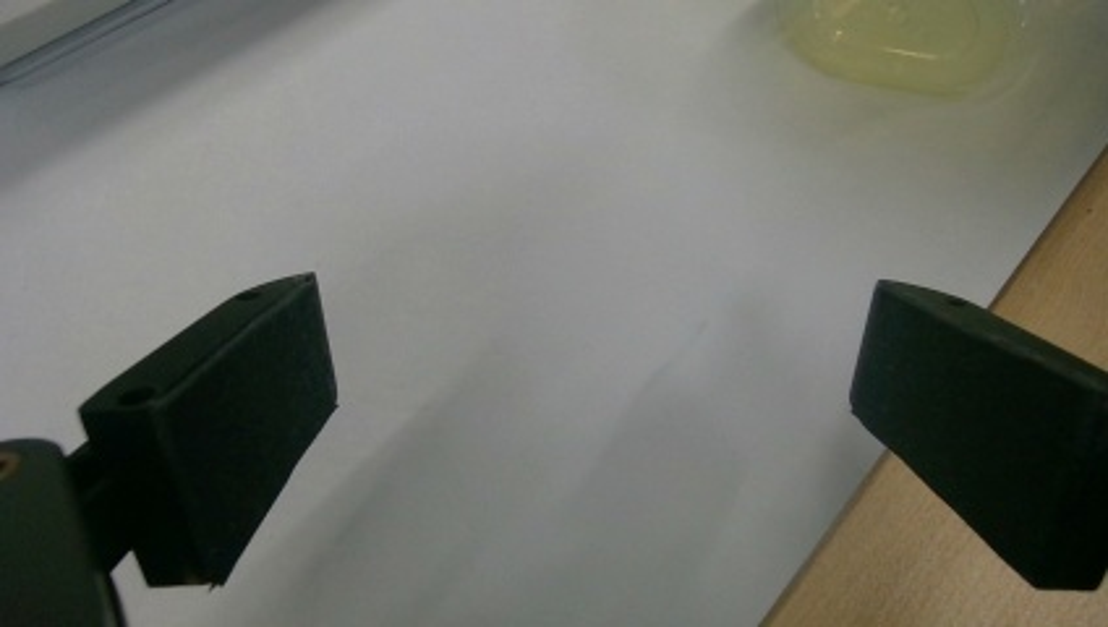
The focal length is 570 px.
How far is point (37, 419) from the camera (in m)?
0.126
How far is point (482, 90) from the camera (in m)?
0.171
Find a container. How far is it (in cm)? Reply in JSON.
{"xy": [902, 40], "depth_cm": 17.9}
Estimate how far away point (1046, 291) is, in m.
0.154
